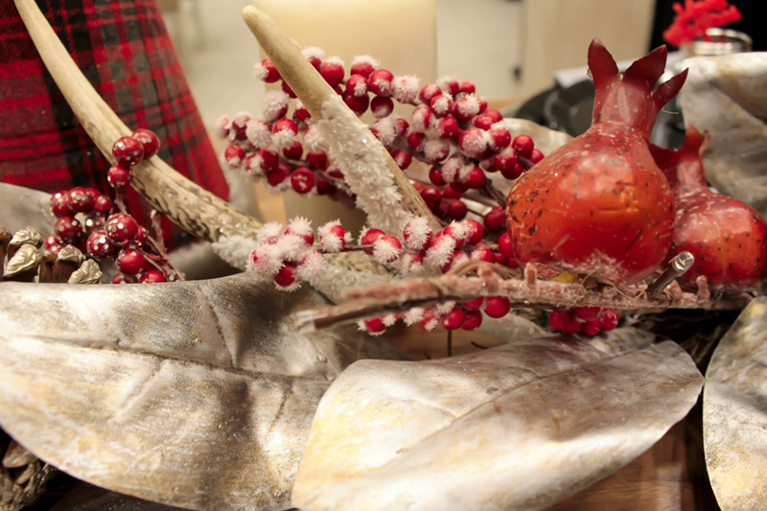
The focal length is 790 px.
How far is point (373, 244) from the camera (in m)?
0.310
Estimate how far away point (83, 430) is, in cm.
26.3
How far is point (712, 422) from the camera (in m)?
0.306
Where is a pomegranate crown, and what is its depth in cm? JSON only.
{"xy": [630, 87], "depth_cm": 31.3}
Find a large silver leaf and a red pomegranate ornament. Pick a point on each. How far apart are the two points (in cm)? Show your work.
Large silver leaf: at (494, 424), depth ≈ 27.4 cm
Red pomegranate ornament: at (602, 183), depth ≈ 26.9 cm
Difference in the image plane ≈ 9.1 cm
Depth difference = 27.4 - 26.9 = 0.5 cm
Total distance = √(difference in the image plane² + depth difference²) = √(9.1² + 0.5²) = 9.1 cm
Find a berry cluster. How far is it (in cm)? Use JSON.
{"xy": [421, 137], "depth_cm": 35.9}
